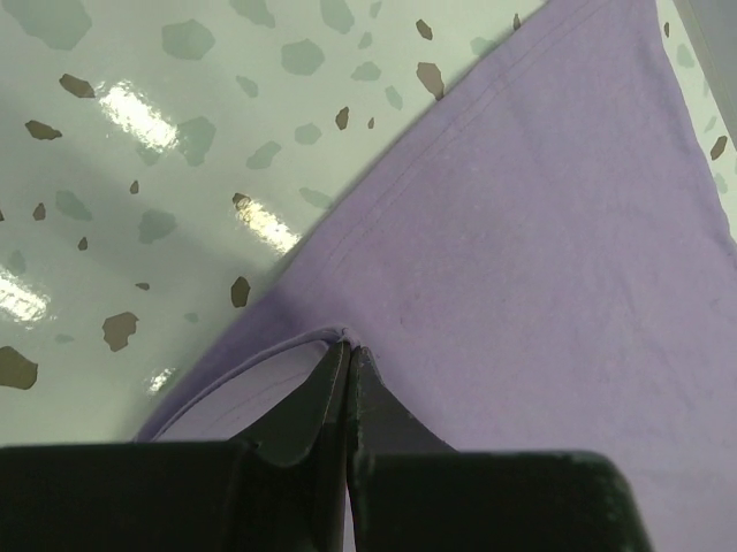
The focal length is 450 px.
pixel (93, 109) camera depth = 16.4 centimetres.
viewer distance to pixel (122, 202) = 17.4 centimetres.
pixel (209, 243)-pixel (519, 284) closer to camera = Pixel (209, 243).
pixel (479, 173) depth = 23.9 centimetres.
